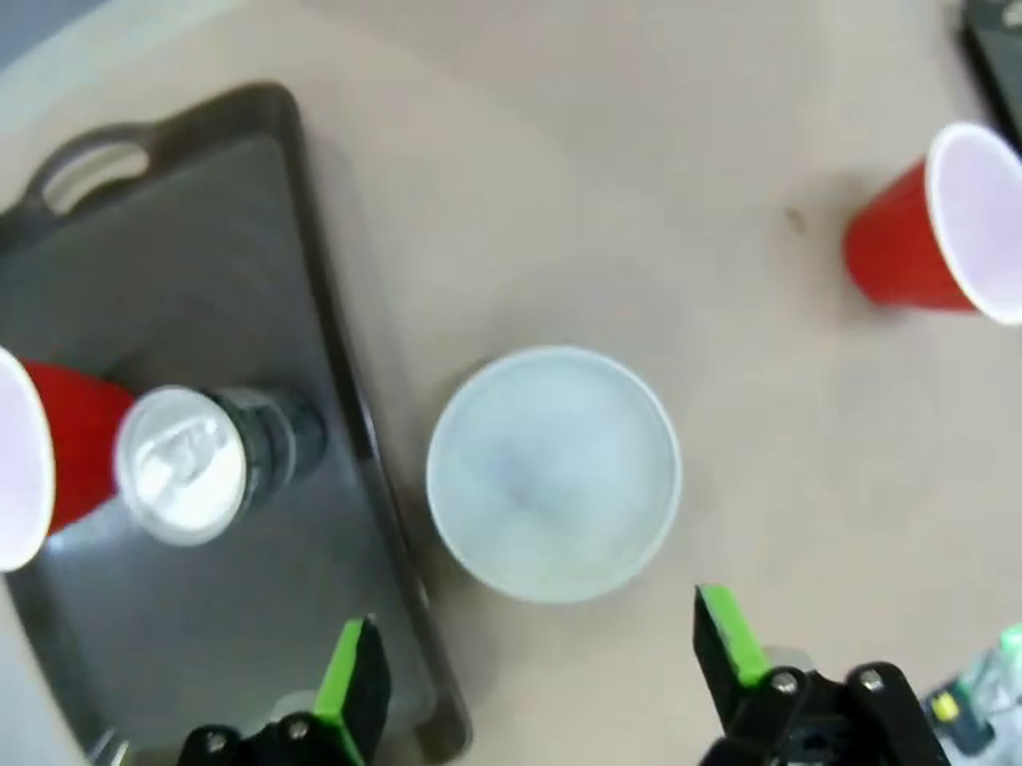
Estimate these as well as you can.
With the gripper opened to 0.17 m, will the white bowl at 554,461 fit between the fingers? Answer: yes
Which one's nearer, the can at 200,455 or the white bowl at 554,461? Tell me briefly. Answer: It's the can.
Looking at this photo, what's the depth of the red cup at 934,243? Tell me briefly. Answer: Approximately 0.203 m.
